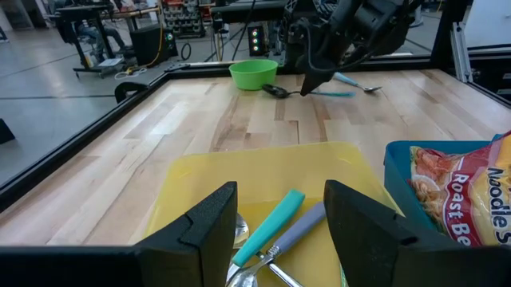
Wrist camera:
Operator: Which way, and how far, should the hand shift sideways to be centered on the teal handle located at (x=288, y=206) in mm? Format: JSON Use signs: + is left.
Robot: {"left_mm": -20}
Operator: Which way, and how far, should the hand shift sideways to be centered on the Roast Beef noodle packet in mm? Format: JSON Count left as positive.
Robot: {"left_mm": -135}
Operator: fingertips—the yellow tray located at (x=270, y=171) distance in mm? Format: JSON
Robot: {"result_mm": 162}
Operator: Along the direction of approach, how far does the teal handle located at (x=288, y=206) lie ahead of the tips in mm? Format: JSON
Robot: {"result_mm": 128}
